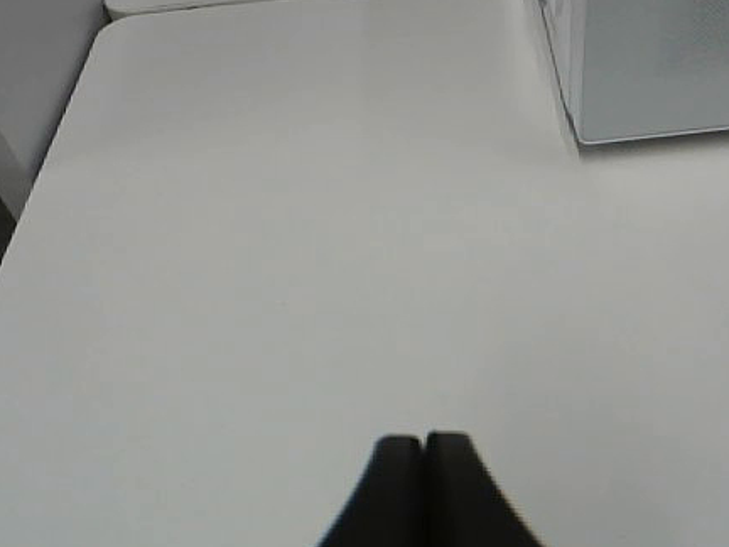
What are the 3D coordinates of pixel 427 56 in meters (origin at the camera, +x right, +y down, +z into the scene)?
(0.048, -0.165, 0.632)

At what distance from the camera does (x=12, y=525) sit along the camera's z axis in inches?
16.44

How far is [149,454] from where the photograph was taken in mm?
431

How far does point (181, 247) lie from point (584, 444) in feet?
0.91

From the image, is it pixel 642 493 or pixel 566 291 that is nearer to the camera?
pixel 642 493

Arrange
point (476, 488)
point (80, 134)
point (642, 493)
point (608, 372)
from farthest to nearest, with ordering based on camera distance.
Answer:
point (80, 134), point (608, 372), point (642, 493), point (476, 488)

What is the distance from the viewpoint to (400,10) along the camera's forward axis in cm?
68.1

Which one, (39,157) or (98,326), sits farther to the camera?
(39,157)

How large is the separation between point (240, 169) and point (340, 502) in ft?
0.87

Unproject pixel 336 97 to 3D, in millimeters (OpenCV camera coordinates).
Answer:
(-20, -129, 615)

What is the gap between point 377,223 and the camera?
1.707 ft

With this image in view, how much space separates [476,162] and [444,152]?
0.03 meters

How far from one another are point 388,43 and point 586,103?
8.28 inches

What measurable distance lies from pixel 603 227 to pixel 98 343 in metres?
0.30

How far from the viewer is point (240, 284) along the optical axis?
503 millimetres

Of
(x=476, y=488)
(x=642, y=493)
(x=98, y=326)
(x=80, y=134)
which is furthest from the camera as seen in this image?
(x=80, y=134)

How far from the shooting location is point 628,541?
0.36m

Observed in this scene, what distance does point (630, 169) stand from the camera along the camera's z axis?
0.52m

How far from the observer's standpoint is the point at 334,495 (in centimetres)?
39.8

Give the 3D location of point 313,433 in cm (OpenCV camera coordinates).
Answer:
(-2.6, 8.1, 42.4)

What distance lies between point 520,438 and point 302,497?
0.11 meters

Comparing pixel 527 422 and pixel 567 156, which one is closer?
pixel 527 422

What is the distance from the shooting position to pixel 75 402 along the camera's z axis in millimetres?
463
